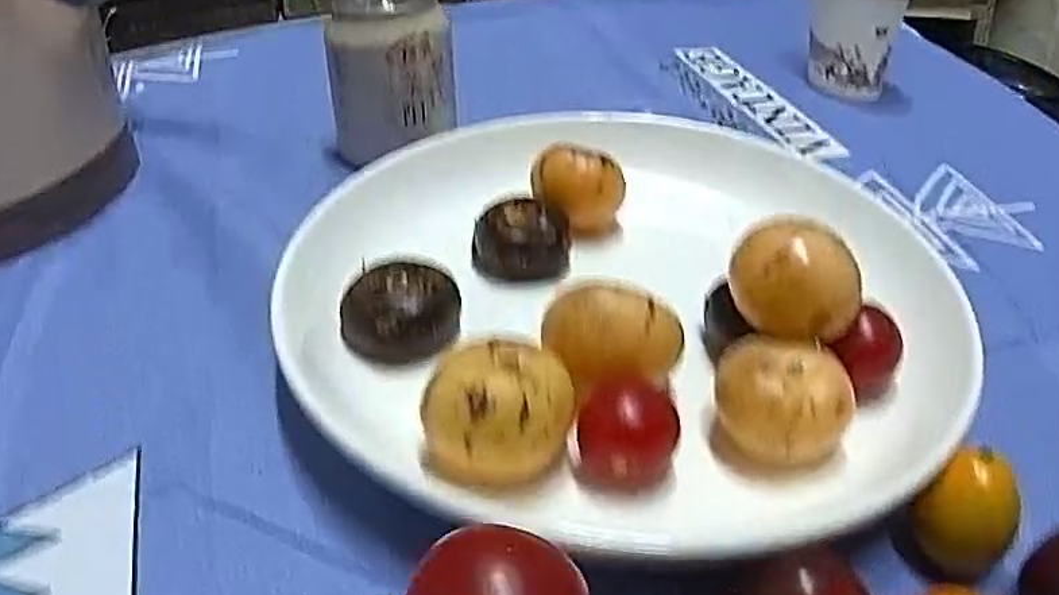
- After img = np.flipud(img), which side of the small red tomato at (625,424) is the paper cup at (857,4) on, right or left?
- right
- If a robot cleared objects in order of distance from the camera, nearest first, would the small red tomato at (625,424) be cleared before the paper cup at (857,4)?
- yes
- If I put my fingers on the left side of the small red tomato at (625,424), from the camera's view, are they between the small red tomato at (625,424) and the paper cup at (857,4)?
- no
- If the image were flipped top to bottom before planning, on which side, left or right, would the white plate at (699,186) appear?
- right
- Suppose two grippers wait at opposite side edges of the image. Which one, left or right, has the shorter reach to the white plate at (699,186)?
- right
